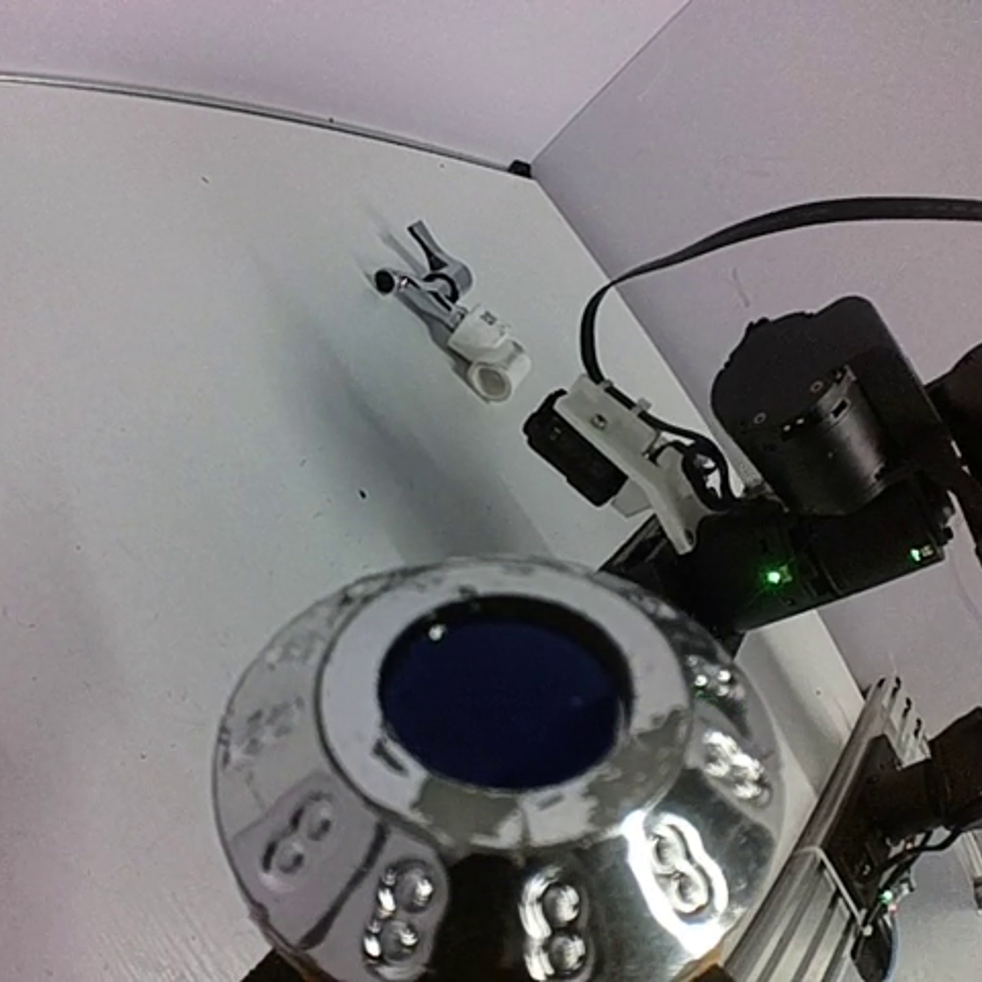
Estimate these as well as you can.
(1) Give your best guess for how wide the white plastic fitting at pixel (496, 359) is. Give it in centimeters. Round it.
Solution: Probably around 4 cm.
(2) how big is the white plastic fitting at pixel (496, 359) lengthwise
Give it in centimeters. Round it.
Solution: 6 cm.
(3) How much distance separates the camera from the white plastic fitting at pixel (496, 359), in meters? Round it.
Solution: Around 0.46 m.
